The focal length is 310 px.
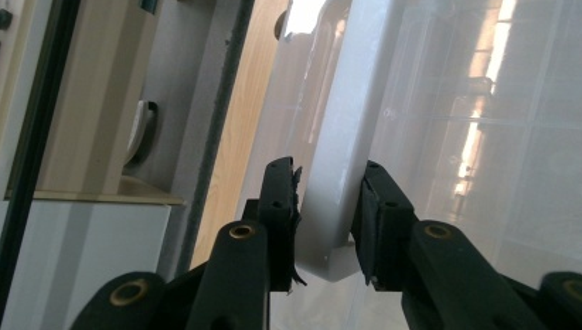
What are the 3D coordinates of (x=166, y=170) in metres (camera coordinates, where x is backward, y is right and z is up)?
(-1.657, -0.674, -0.031)

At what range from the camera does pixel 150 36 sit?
128.7 cm

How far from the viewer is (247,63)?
0.479m

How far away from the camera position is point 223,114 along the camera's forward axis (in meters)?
1.443

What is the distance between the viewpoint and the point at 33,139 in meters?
0.795

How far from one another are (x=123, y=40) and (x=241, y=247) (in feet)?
4.634

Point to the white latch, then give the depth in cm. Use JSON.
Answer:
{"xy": [344, 138], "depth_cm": 9.7}

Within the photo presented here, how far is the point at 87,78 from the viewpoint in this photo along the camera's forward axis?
1.142 metres

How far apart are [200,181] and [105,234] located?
444 mm

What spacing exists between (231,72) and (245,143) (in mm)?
1092

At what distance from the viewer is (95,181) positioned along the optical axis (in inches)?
48.10

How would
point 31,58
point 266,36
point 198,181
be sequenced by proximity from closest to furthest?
1. point 266,36
2. point 31,58
3. point 198,181

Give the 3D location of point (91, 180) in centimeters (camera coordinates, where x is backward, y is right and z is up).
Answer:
(-121.0, -79.2, -6.2)

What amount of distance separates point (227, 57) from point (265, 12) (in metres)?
1.084

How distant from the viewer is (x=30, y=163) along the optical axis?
79.7cm

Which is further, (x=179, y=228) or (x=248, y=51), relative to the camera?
(x=179, y=228)

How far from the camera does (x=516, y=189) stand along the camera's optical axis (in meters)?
0.216

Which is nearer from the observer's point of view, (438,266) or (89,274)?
(438,266)
